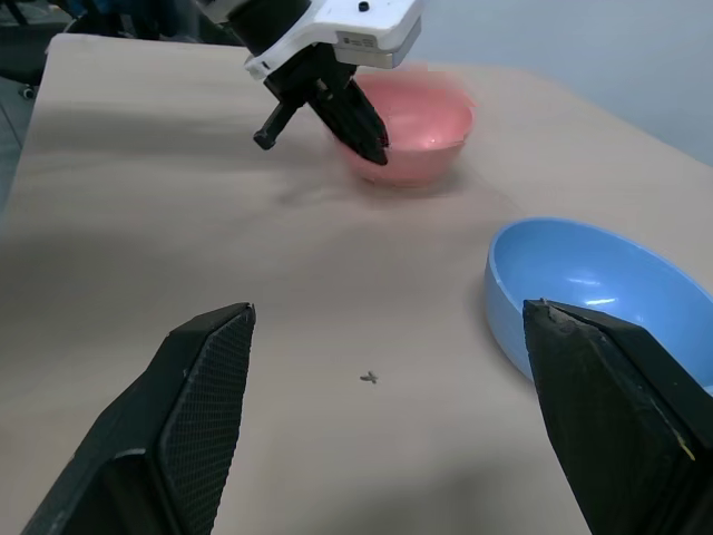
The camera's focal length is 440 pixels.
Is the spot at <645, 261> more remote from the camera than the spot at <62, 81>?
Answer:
no
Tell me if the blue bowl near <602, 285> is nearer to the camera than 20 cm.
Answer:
no
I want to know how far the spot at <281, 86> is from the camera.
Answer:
27.7 cm
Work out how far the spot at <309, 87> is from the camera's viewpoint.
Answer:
28.1 cm
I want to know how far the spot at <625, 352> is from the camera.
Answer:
6.9 cm
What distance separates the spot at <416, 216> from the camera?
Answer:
34.7 cm
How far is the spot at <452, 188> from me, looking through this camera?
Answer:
39.1 cm
